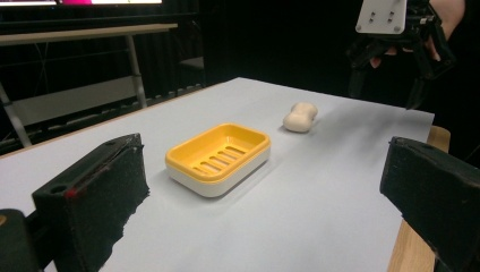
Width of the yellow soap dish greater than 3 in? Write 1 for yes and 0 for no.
1
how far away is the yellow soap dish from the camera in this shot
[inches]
13
